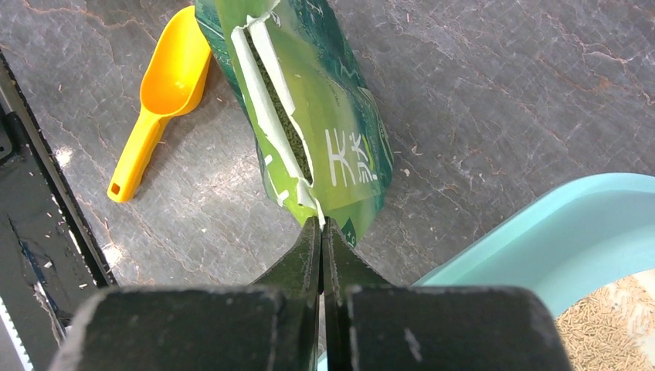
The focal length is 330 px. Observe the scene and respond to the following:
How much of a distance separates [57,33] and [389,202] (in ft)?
1.500

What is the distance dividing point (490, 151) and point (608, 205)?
136 millimetres

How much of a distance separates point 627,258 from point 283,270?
193 mm

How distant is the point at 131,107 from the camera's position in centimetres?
39.5

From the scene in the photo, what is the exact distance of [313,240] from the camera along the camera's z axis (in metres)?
0.114

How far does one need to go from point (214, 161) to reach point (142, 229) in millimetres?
118

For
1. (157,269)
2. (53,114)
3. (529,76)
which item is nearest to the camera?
(529,76)

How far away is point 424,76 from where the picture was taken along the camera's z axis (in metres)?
0.355

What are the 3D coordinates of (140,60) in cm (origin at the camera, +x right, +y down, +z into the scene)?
(-22.2, -15.1, 39.6)

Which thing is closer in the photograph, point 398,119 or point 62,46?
point 398,119

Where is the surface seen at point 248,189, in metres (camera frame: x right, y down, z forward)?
(-0.087, 0.004, 0.373)

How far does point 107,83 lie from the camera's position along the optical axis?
0.400m

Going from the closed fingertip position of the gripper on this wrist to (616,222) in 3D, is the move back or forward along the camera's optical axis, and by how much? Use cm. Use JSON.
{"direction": "forward", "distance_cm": 4.5}

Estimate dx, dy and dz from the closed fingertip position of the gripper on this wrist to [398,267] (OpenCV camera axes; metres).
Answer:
(0.079, 0.068, 0.201)

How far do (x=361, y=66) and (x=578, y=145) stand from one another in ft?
0.776

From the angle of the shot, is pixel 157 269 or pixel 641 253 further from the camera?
pixel 157 269

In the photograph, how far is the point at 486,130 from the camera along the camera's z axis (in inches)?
13.59

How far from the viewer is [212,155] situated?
0.380m

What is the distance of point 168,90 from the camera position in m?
0.364

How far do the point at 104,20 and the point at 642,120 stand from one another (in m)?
0.607

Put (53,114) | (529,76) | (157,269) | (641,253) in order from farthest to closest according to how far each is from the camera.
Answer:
1. (53,114)
2. (157,269)
3. (529,76)
4. (641,253)

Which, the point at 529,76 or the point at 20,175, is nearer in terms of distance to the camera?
the point at 529,76

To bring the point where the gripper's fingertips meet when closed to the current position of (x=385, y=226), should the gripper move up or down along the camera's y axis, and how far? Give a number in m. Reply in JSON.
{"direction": "down", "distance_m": 0.025}

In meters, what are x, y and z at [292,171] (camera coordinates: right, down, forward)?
(-0.014, -0.006, 0.140)

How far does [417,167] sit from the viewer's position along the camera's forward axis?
352 millimetres

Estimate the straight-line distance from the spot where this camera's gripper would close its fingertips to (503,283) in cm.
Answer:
14.1

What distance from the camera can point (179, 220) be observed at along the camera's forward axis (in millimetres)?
382
